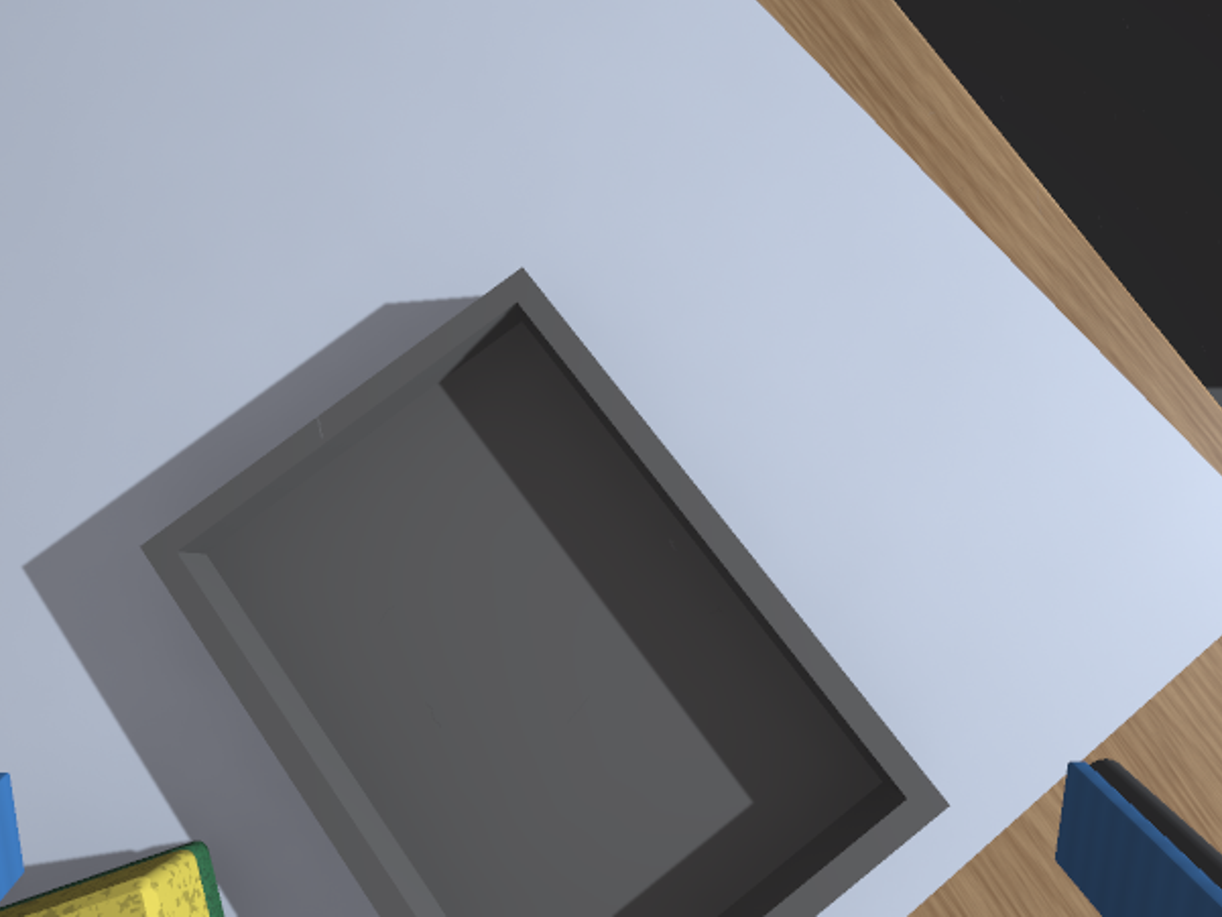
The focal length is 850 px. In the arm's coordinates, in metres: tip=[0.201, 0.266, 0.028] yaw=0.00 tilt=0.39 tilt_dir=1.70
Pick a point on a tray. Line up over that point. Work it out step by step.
Tray: pixel (533, 651)
Spot straight below the gripper: (567, 680)
Error right in the picture ≈ -0.008 m
Error up in the picture ≈ 0.007 m
Picture right, in the arm's axes = (cos(yaw), sin(yaw)) = (cos(0.00), sin(0.00)) = (1.000, 0.000)
Picture up, in the arm's axes = (-sin(yaw), cos(yaw)) = (0.000, 1.000)
Move = error right × picture right + error up × picture up = -0.008 × (1.000, 0.000) + 0.007 × (0.000, 1.000) = (-0.008, 0.007) m
Target = tip + move = (0.201, 0.266) + (-0.008, 0.007) = (0.193, 0.273) m
Length of the move = √((-0.008)² + 0.007²) = 0.011 m
Lined up to begin with (within 0.02 m)? 0.011 < 0.02, so yes
